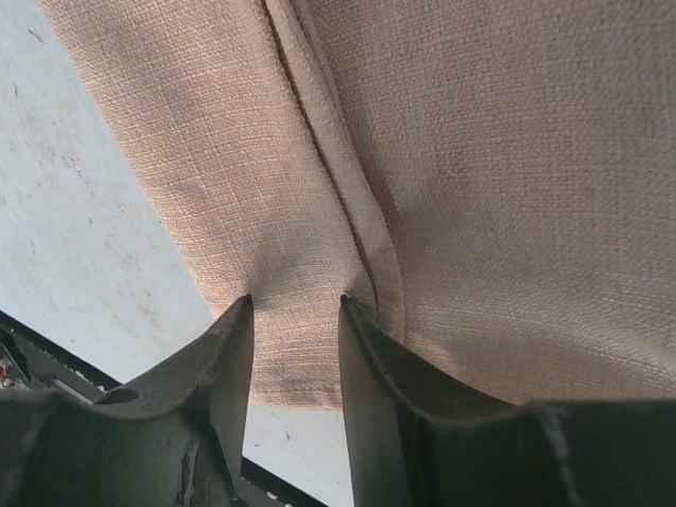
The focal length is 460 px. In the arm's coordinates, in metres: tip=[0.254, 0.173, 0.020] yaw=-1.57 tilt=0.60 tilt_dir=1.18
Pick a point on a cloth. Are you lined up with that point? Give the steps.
Cloth: at (459, 158)
Where the gripper would land if lowered vertically: (301, 299)
Error right in the image: about 0.039 m
Error up in the image: about 0.058 m
Image right, in the arm's axes = (cos(yaw), sin(yaw)) = (cos(-1.57), sin(-1.57)) = (0.001, -1.000)
Image up, in the arm's axes = (-sin(yaw), cos(yaw)) = (1.000, 0.001)
Move = error right * image right + error up * image up = 0.039 * (0.001, -1.000) + 0.058 * (1.000, 0.001) = (0.058, -0.039) m
Goal = tip + move = (0.254, 0.173) + (0.058, -0.039) = (0.312, 0.134) m
Distance to move = sqrt(0.058^2 + (-0.039)^2) = 0.070 m
Lined up (within 0.02 m)? 0.070 >= 0.02, so no
